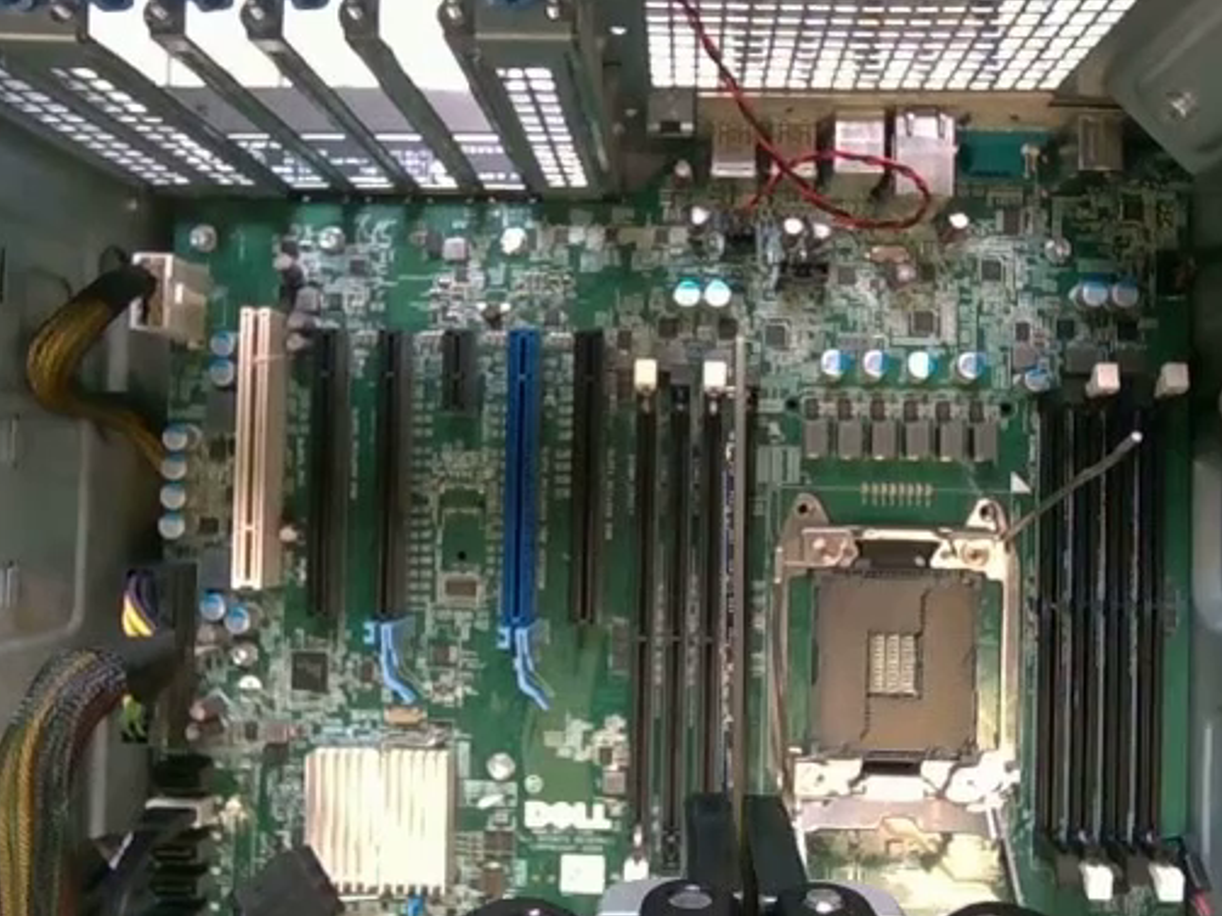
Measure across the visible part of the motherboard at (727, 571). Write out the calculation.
Physical size: about 30.6 cm
Opposite edges: (201, 607), (1187, 540)
Size in the image = sqrt((1187 - 201)^2 + (607 - 540)^2) = 988 px
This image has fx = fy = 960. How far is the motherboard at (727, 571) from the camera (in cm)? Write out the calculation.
Distance from the camera = focal length * physical size / size in the image = 960 * 30.6 / 988 = 29.7 cm
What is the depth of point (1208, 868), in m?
0.28
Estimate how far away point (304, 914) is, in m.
0.25
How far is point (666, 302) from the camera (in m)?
0.30
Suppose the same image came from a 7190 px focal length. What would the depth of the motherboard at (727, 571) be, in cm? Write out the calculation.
Distance from the camera = focal length * physical size / size in the image = 7190 * 30.6 / 988 = 222.7 cm
